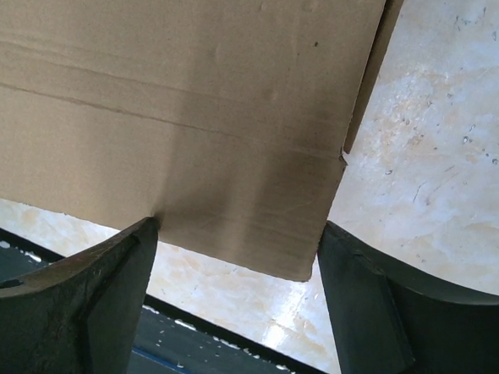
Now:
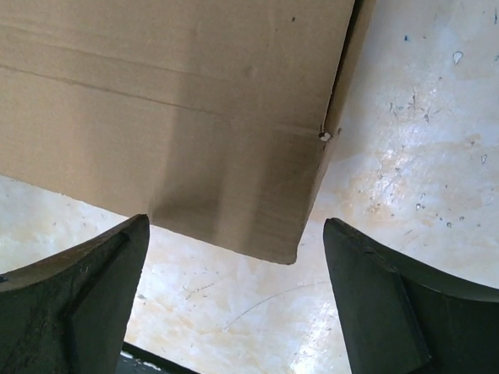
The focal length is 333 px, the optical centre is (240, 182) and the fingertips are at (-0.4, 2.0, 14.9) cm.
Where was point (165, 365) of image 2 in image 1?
[164, 309]
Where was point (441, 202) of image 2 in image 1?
[491, 136]
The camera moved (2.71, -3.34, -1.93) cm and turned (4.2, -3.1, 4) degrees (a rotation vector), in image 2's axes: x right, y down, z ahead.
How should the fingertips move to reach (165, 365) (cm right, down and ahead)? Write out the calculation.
In image 1: (164, 309)
Lens distortion: small
Without the rotation = (164, 309) rotated by (-4.2, 3.1, -4) degrees = (191, 341)
Shift in x = 191 - 165 = 26 px
Pixels from centre = 191 - 240 = -49 px
Depth = (focal length × move right - pixels from centre × move ahead) / shift = (333 × 2.71 - (-49) × (-1.93)) / 26 = (902.43 - 94.57) / 26 = 807.86 / 26 = 31.1 cm
Right of the camera ≈ -7.1 cm
Down from the camera ≈ 17.4 cm
From the fingertips = (right, down, depth) - fingertips = (-7.1, 17.4, 31.1) - (-0.4, 2.0, 14.9) = (-6.7, 15.4, 16.2) cm
Would closing now pinch that exact spot? no
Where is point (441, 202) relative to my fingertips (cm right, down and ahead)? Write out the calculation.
In image 1: (491, 136)
Lens distortion: small
Without the rotation = (491, 136) rotated by (-4.2, 3.1, -4) degrees = (515, 141)
Shift in x = 515 - 441 = 74 px
Pixels from centre = 515 - 240 = 275 px
Depth = (focal length × move right - pixels from centre × move ahead) / shift = (333 × 2.71 - 275 × (-1.93)) / 74 = (902.43 - (-530.75)) / 74 = 1433.18 / 74 = 19.4 cm
Right of the camera ≈ 11.9 cm
Down from the camera ≈ 1.2 cm
From the fingertips = (right, down, depth) - fingertips = (11.9, 1.2, 19.4) - (-0.4, 2.0, 14.9) = (12.3, -0.8, 4.5) cm
Would closing now pinch that exact spot? no
